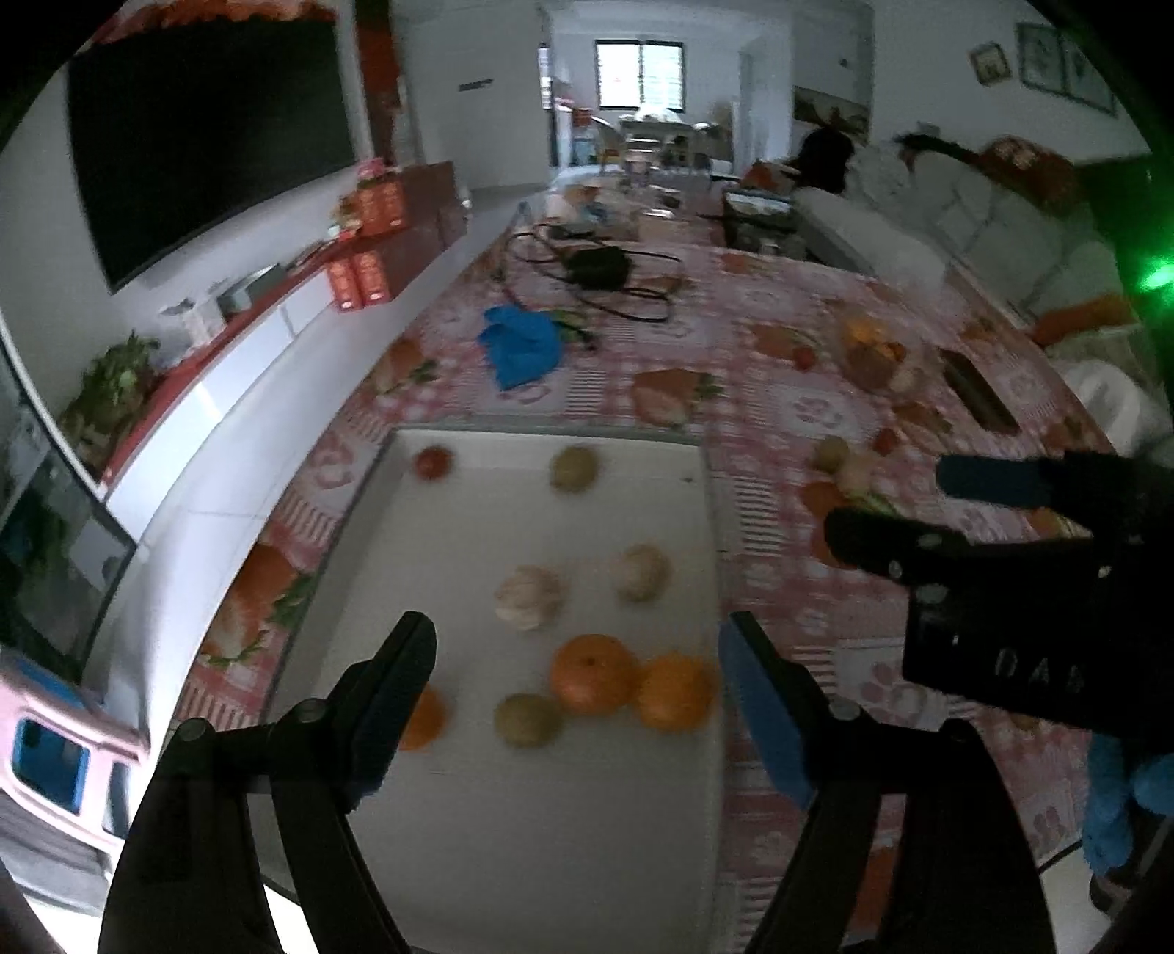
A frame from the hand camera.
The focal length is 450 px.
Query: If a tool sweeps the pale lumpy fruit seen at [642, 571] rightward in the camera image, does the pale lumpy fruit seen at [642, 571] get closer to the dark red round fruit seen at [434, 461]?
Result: no
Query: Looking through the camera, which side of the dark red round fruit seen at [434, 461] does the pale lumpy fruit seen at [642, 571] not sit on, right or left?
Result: left
